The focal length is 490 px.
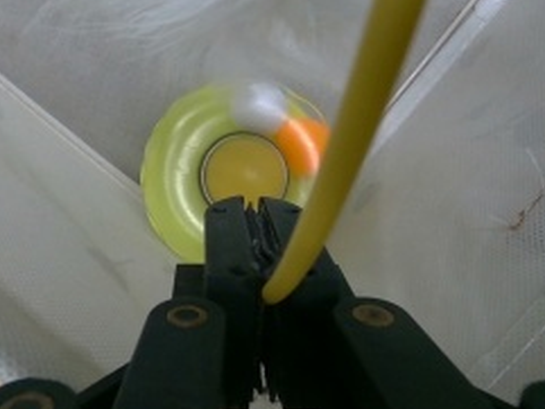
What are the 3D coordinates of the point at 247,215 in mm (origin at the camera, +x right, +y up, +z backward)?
(-7, -3, -125)

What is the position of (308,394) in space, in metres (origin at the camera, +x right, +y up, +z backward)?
(0.006, -0.032, -0.083)

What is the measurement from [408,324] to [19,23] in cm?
24.6

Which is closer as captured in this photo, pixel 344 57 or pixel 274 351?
pixel 274 351

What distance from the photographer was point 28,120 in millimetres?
232

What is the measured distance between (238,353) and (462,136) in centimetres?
14.0

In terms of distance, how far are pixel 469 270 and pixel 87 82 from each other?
20.0 cm

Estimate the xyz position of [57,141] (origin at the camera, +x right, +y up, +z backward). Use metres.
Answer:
(-0.111, 0.033, -0.242)

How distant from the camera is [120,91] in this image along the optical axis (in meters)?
0.247

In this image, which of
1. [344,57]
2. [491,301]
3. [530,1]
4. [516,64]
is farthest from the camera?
[344,57]

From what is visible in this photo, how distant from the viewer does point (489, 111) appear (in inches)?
7.27

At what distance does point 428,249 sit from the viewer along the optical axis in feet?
0.522

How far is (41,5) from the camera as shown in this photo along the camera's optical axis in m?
0.236

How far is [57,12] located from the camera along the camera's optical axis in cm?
23.8

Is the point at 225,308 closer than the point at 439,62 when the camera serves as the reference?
Yes

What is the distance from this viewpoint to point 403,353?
0.219 feet

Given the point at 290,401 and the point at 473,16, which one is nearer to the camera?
the point at 290,401

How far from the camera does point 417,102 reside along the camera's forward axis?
25.7 centimetres

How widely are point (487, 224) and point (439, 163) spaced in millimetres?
54

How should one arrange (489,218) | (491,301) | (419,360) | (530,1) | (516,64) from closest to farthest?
(419,360), (491,301), (489,218), (516,64), (530,1)

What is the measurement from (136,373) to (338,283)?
1.49 inches

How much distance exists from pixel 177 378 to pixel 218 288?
0.024m

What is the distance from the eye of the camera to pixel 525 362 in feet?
0.338
